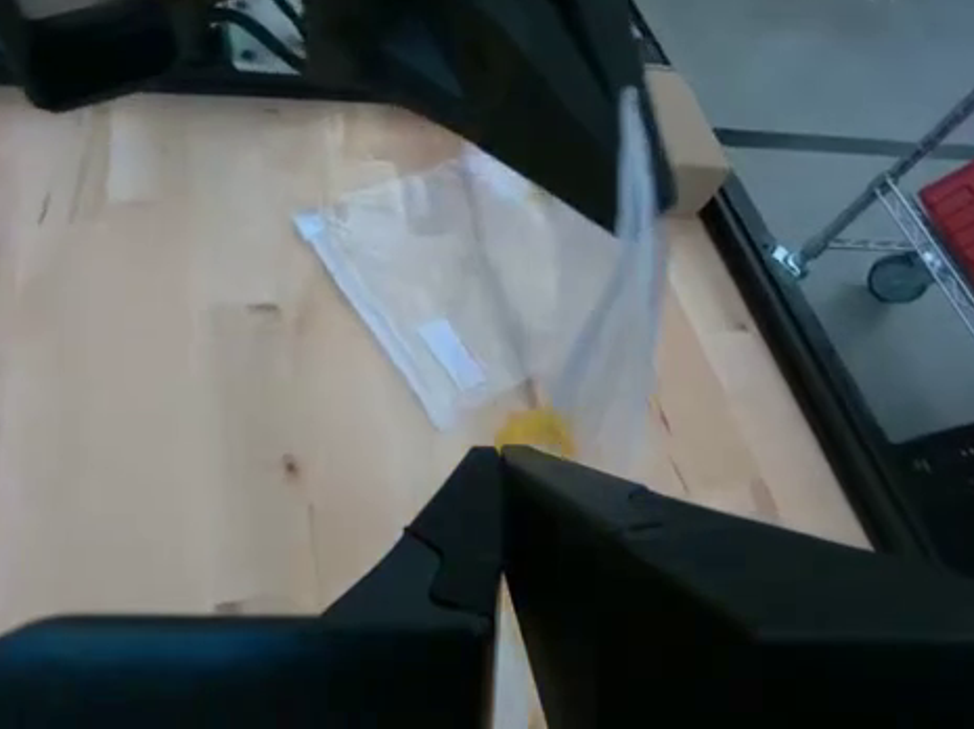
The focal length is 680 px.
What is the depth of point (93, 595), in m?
0.280
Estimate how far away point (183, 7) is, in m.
0.133
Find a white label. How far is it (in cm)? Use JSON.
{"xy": [443, 342], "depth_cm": 38.9}
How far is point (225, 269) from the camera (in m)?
0.380
